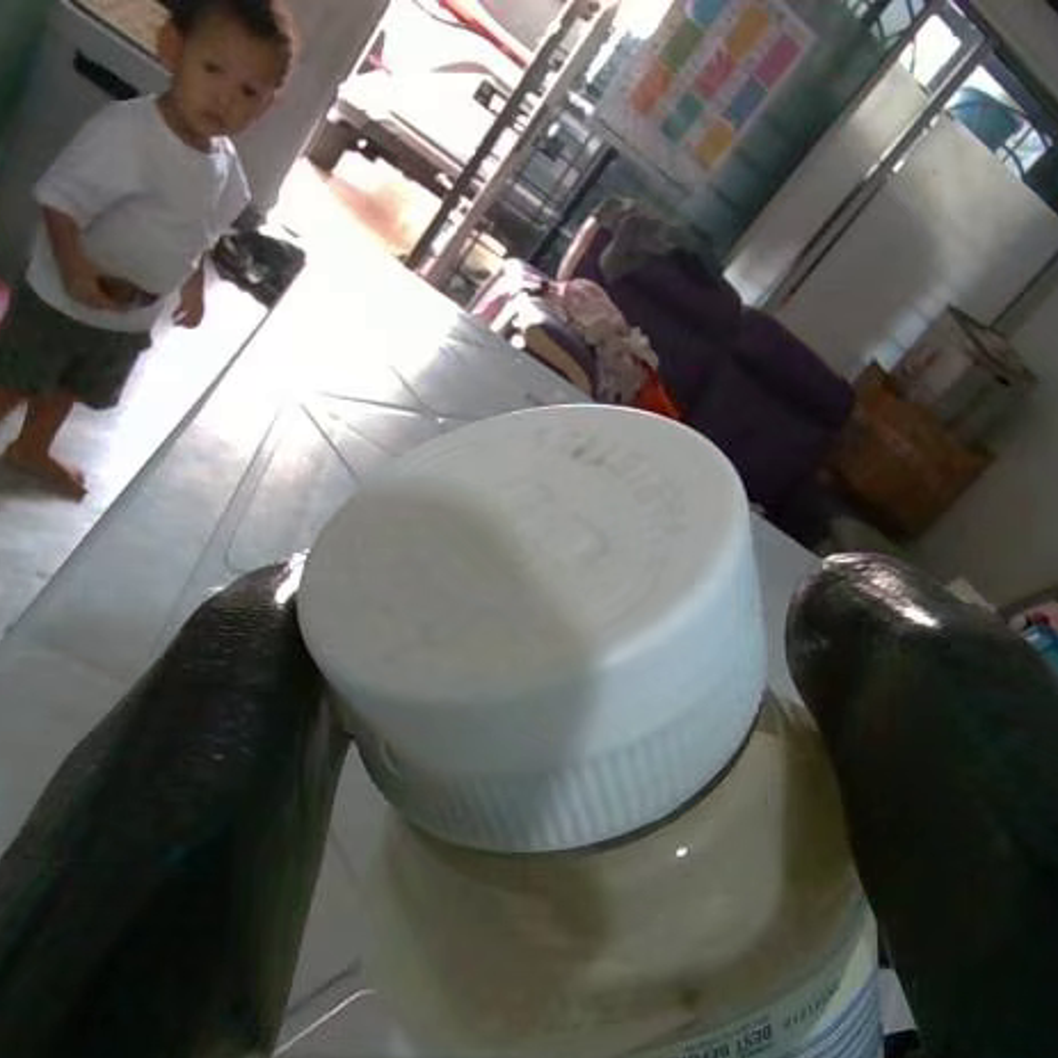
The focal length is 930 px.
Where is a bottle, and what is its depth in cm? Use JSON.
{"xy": [611, 880], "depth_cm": 7.6}
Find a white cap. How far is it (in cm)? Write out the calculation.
Pixel: (529, 606)
Opposite edges: (319, 661), (758, 601)
Apparent size = √((758 - 319)² + (661 - 601)²) = 443 px
Actual size ≈ 3.5 cm
Distance from the camera = focal length × actual size / apparent size = 930 × 3.5 / 443 = 7.3 cm
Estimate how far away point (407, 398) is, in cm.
51.4
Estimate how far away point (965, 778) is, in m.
0.06
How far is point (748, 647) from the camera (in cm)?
7.5
